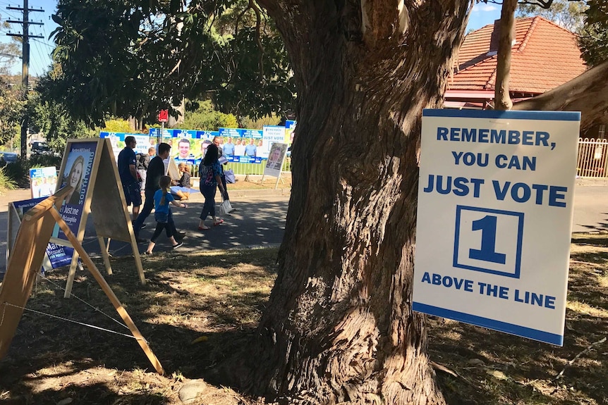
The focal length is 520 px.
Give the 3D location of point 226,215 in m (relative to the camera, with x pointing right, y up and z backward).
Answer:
(-1.80, -0.30, -12.16)

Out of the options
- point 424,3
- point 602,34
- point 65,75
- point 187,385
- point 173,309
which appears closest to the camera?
point 424,3

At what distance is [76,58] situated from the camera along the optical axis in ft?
32.5

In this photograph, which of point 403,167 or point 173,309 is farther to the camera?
point 173,309

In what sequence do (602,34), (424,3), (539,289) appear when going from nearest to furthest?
(539,289), (424,3), (602,34)

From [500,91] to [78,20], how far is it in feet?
28.7

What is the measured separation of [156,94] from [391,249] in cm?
835

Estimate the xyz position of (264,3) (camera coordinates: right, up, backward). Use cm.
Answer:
(-25, 128, -333)

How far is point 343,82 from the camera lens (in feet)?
9.79

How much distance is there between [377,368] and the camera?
3.10 metres

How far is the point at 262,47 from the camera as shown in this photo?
27.1 feet

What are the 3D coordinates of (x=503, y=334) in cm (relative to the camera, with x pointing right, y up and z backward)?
(175, -116, -456)

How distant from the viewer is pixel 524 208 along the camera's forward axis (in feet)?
7.13

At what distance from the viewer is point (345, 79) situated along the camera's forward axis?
2967 millimetres

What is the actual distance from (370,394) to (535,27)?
25771 millimetres

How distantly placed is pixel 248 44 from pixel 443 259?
25.9 feet

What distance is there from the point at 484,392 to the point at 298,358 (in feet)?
4.18

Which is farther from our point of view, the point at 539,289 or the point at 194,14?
the point at 194,14

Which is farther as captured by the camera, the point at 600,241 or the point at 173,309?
the point at 600,241

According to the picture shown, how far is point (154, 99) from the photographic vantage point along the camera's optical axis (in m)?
10.3

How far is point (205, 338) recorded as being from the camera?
4.18 m

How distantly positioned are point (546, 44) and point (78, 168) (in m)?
23.7

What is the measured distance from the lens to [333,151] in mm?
3006
